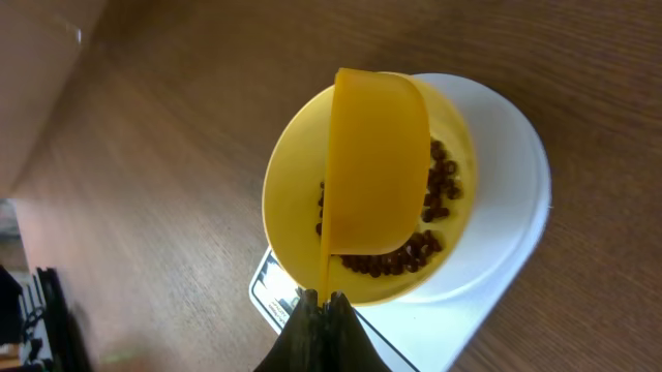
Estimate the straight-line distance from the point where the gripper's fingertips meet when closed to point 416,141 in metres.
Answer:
0.057

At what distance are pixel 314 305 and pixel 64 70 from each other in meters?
0.890

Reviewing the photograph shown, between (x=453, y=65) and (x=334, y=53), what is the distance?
116 mm

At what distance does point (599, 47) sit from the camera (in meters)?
0.201

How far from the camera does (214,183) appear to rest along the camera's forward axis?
363mm

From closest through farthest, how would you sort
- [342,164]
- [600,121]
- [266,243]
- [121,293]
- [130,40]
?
1. [342,164]
2. [600,121]
3. [266,243]
4. [121,293]
5. [130,40]

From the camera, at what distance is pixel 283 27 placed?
36.7 centimetres

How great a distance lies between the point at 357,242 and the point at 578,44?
207 millimetres

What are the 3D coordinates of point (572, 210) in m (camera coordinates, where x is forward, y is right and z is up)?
(0.188, 0.138, -0.014)

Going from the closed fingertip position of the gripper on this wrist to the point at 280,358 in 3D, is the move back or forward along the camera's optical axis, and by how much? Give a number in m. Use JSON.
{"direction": "back", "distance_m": 0.036}

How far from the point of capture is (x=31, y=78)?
2.242 feet

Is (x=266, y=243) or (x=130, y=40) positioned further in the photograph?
(x=130, y=40)

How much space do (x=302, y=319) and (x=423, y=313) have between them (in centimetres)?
14.2

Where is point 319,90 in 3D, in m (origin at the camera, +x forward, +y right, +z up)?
(0.315, -0.008, 0.089)

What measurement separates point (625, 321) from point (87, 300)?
1.840 ft

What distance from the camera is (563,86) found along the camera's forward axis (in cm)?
20.6

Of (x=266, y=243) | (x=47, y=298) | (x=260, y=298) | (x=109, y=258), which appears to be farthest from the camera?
(x=47, y=298)

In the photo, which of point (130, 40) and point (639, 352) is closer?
point (639, 352)

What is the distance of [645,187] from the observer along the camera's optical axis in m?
0.173

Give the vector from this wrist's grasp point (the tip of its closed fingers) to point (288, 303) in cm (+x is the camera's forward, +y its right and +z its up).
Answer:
(15.8, -3.0, -5.4)

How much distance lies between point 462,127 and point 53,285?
0.618 metres

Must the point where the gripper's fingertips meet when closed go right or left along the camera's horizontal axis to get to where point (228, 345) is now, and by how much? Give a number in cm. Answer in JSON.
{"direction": "left", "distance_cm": 8.9}

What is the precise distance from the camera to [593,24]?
0.206 meters

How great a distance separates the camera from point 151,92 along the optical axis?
0.495 metres

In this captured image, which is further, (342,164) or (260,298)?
(260,298)

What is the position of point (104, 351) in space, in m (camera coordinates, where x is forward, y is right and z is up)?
(0.399, -0.268, -0.200)

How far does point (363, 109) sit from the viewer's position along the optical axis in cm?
10.5
